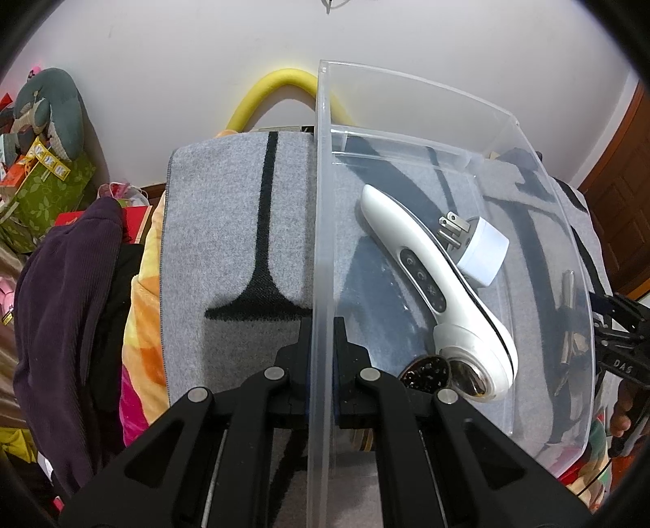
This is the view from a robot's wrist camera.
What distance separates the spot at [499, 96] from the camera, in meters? 0.755
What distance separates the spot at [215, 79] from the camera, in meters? 0.666
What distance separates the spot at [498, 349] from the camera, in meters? 0.101
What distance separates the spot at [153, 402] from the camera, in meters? 0.189
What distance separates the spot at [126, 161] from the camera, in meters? 0.844
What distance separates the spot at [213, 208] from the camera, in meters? 0.158
